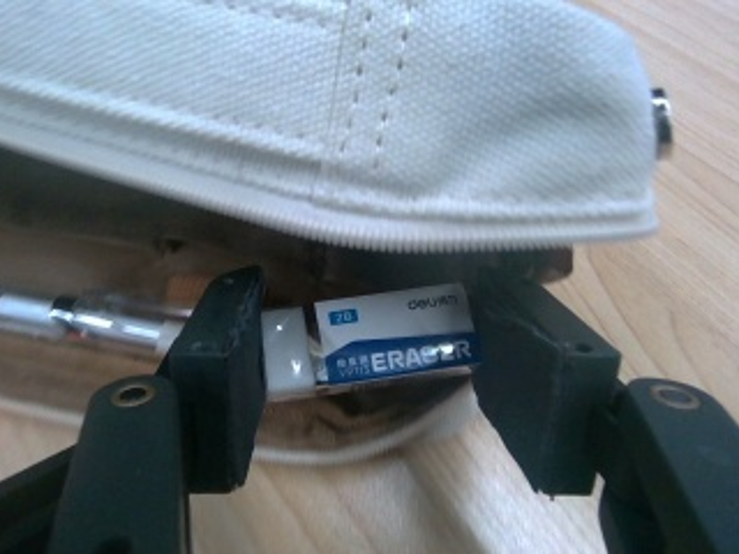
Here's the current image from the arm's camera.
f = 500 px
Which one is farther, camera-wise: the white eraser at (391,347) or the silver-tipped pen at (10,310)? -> silver-tipped pen
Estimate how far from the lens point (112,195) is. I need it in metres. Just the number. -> 0.143
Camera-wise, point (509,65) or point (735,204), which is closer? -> point (509,65)
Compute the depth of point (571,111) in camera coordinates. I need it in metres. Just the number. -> 0.070
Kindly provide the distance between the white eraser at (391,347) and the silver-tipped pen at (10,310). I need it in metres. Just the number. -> 0.101
